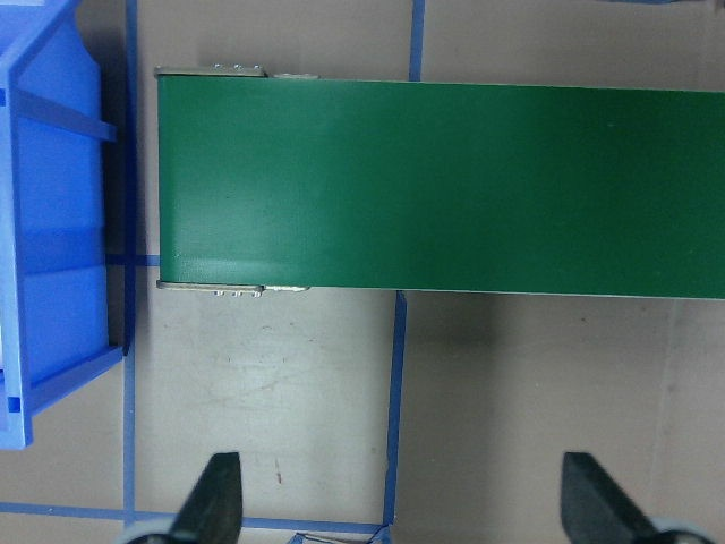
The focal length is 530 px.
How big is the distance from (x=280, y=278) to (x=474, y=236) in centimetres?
14.8

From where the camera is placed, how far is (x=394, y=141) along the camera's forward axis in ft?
1.253

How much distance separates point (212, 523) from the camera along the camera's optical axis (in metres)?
0.118

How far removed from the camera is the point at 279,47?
0.441 m

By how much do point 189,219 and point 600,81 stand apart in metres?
0.355

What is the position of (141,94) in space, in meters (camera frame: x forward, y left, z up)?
(0.446, 0.191, 0.153)

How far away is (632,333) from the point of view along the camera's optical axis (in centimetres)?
46.6

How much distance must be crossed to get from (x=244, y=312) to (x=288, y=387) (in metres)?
0.078

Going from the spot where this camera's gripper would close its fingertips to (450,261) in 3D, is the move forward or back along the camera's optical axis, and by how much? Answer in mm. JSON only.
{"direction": "forward", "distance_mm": 231}

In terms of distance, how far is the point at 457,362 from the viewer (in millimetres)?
469

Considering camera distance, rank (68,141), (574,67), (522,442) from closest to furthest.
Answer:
(68,141), (574,67), (522,442)

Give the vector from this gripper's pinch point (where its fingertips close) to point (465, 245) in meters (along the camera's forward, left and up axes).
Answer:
(0.230, -0.062, 0.079)

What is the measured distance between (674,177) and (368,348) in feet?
0.904

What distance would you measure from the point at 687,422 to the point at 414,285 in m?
0.295

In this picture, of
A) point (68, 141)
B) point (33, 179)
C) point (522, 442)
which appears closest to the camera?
point (33, 179)

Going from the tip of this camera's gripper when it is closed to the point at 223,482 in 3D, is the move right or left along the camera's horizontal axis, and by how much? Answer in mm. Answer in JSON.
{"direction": "left", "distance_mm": 47}

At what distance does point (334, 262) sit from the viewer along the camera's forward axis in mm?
392

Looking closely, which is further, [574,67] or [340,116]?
[574,67]

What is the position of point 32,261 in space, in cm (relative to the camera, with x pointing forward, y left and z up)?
(35.1, 22.3, 0.9)

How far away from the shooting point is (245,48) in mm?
441

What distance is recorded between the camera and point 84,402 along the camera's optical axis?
476 mm

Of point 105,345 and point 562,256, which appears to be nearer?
point 562,256

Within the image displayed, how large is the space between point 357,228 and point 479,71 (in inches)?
7.01

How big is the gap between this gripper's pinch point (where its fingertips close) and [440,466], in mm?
345

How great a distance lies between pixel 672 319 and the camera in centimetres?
46.4

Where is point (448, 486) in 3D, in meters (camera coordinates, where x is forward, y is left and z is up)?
(0.482, -0.076, -0.195)
